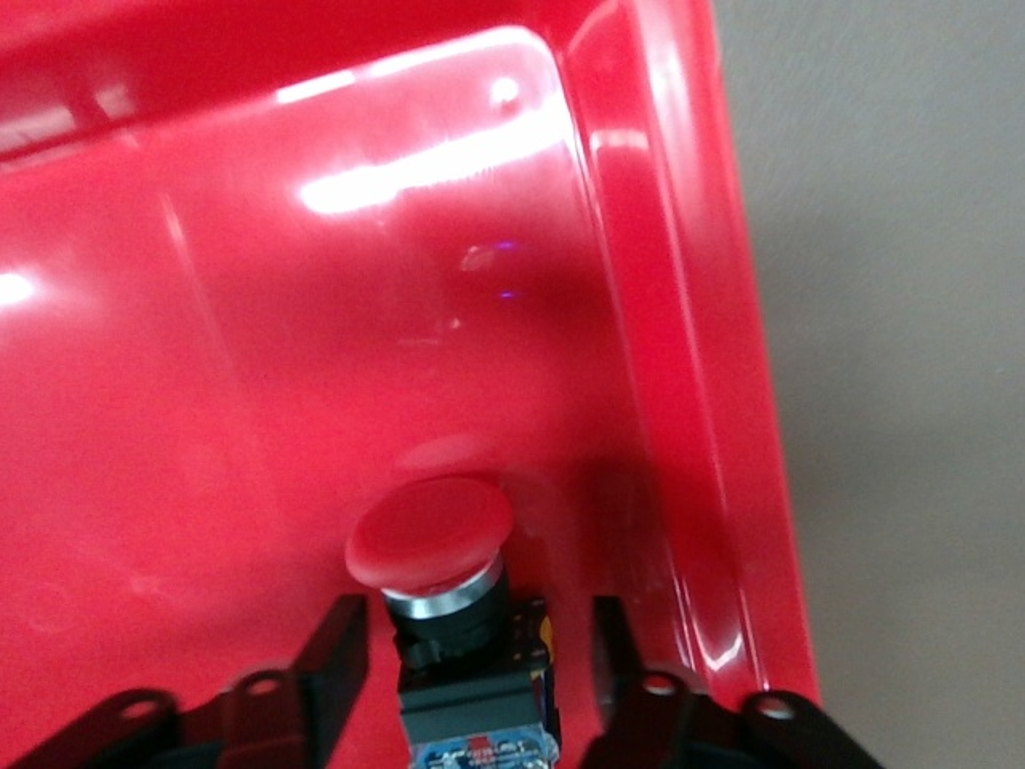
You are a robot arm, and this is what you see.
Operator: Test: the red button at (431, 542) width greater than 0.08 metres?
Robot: no
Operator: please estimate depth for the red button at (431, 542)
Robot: 138 millimetres from the camera.
